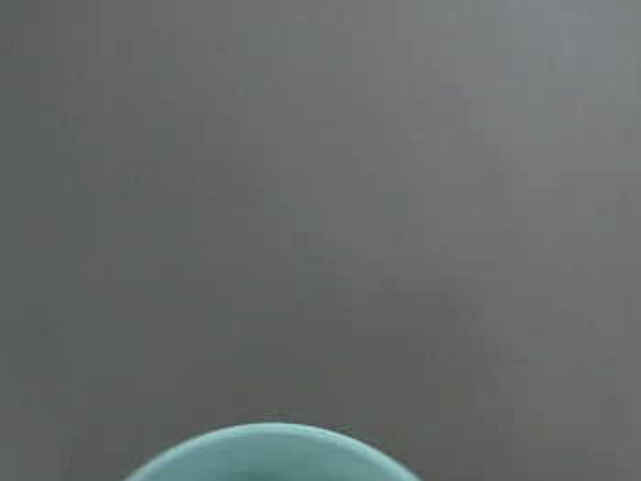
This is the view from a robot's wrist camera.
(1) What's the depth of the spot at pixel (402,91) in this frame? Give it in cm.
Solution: around 32.6cm
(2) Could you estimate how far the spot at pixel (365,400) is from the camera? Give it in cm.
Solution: around 30.4cm
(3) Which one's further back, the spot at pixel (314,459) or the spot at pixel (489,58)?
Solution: the spot at pixel (489,58)
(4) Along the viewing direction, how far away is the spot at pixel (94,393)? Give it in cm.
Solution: around 33.1cm
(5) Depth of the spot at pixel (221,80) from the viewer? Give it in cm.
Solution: around 34.6cm
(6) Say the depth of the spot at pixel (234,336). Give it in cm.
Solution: around 32.2cm
